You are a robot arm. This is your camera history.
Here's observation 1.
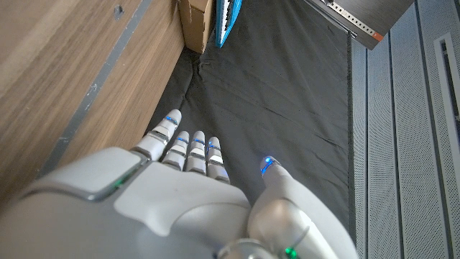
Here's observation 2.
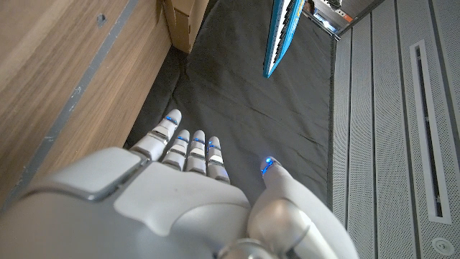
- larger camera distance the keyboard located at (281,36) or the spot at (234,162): the spot at (234,162)
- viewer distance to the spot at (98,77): 23.4cm
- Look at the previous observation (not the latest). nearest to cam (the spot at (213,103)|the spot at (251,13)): the spot at (213,103)
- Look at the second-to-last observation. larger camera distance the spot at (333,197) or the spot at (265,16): the spot at (265,16)
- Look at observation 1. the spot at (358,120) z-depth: 155.5cm
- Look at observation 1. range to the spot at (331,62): 87.1cm
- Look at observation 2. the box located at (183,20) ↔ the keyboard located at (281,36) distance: 24.3cm
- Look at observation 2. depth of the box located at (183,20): 38.8cm
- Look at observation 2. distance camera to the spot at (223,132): 59.3cm
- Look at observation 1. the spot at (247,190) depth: 52.9cm
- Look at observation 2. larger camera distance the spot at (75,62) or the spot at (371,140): the spot at (371,140)
